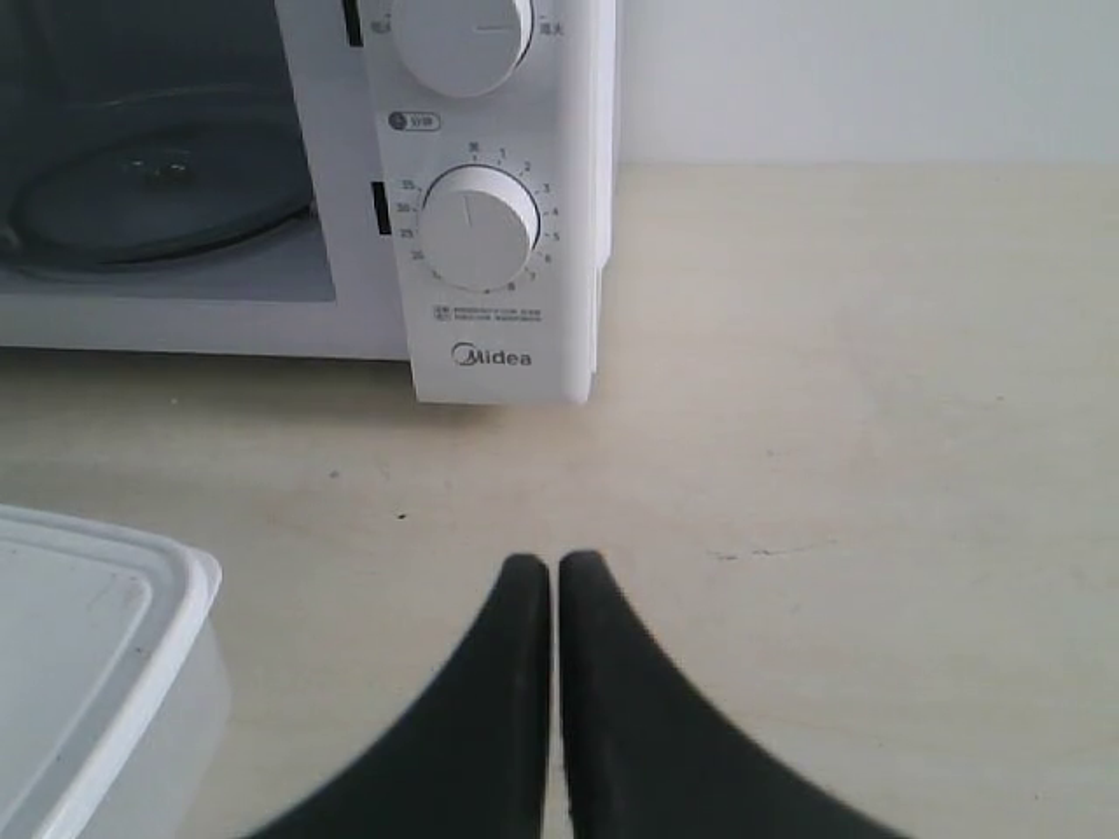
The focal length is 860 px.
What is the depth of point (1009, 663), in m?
0.296
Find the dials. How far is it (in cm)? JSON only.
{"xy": [476, 229], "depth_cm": 31.8}
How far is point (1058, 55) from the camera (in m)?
0.573
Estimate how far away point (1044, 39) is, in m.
0.567
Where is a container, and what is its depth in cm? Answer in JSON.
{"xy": [88, 672], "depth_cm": 23.7}
